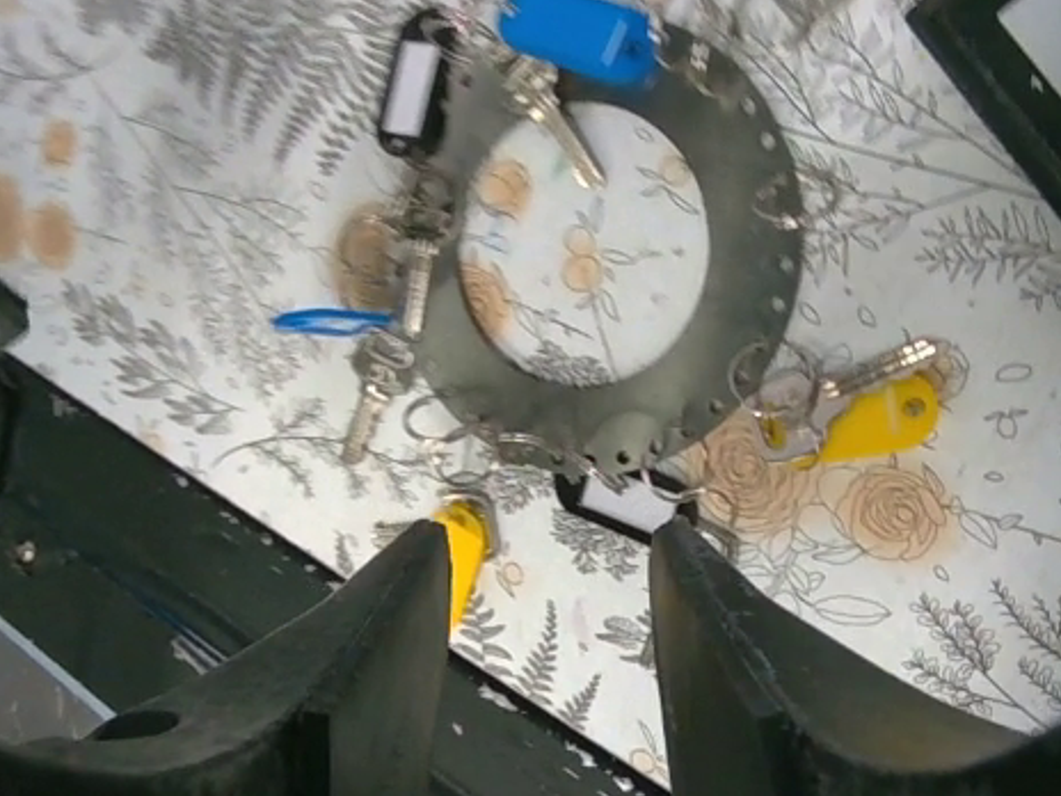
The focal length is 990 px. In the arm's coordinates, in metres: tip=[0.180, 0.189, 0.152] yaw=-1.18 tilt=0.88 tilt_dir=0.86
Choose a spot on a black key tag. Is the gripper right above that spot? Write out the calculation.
Black key tag: pixel (412, 120)
Spot straight below the gripper: (805, 429)
Offset right in the image ≈ -0.128 m
Offset up in the image ≈ 0.095 m
Image right, in the arm's axes = (cos(yaw), sin(yaw)) = (cos(-1.18), sin(-1.18)) = (0.381, -0.925)
Image up, in the arm's axes = (-sin(yaw), cos(yaw)) = (0.925, 0.381)
Move = offset right × image right + offset up × image up = -0.128 × (0.381, -0.925) + 0.095 × (0.925, 0.381) = (0.039, 0.155) m
New position = tip + move = (0.180, 0.189) + (0.039, 0.155) = (0.219, 0.344) m
Length of the move = √(0.039² + 0.155²) = 0.160 m
Lined up (within 0.02 m)? 0.160 ≥ 0.02, so no
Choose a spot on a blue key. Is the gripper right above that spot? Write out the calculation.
Blue key: pixel (588, 35)
Spot straight below the gripper: (805, 429)
Offset right in the image ≈ -0.061 m
Offset up in the image ≈ 0.112 m
Image right, in the arm's axes = (cos(yaw), sin(yaw)) = (cos(-1.18), sin(-1.18)) = (0.381, -0.925)
Image up, in the arm's axes = (-sin(yaw), cos(yaw)) = (0.925, 0.381)
Move = offset right × image right + offset up × image up = -0.061 × (0.381, -0.925) + 0.112 × (0.925, 0.381) = (0.080, 0.099) m
New position = tip + move = (0.180, 0.189) + (0.080, 0.099) = (0.260, 0.288) m
Length of the move = √(0.080² + 0.099²) = 0.127 m
Lined up (within 0.02 m)? 0.127 ≥ 0.02, so no
